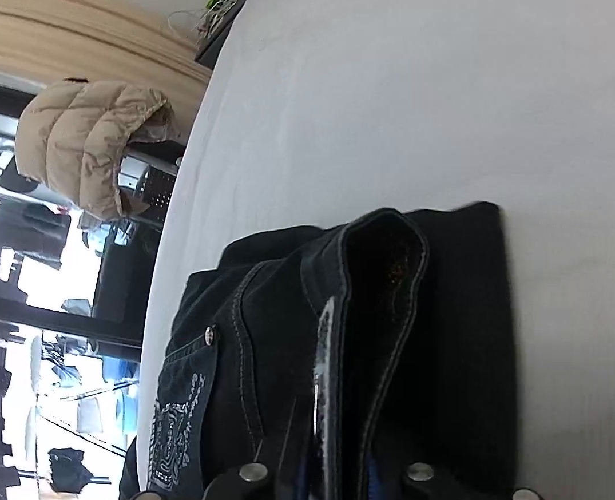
More than 0.21 m between the camera and point (606, 352)? Return a boolean.

false

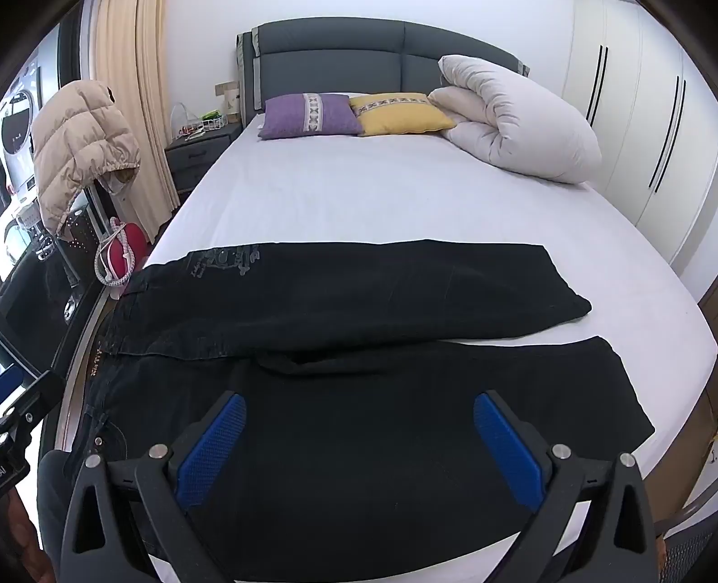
More than 0.9 m between the camera and point (239, 169)? Return a boolean.

false

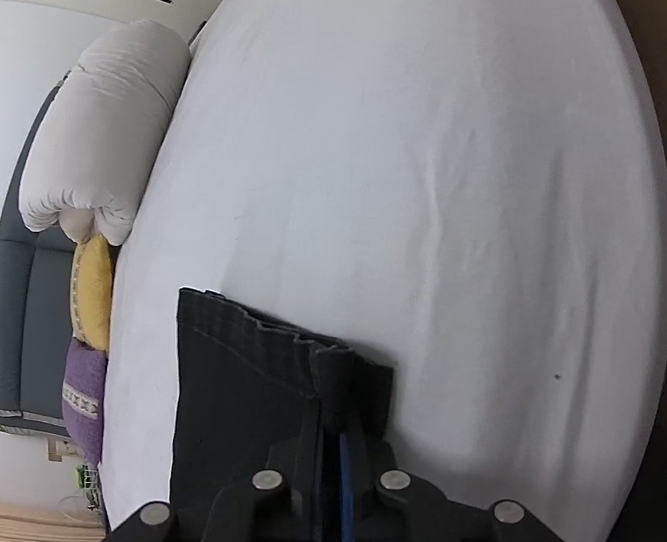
More than 0.59 m between the camera and point (22, 379)? Return a boolean.

true

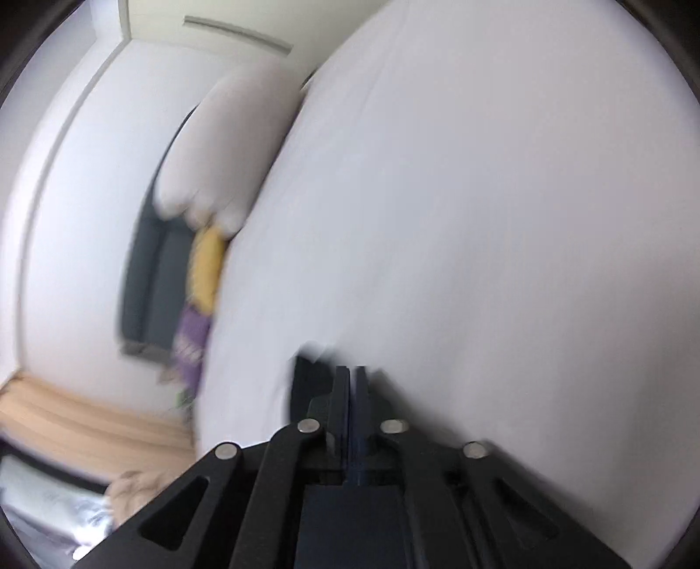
More than 2 m between the camera and point (250, 135)? Return a boolean.

false

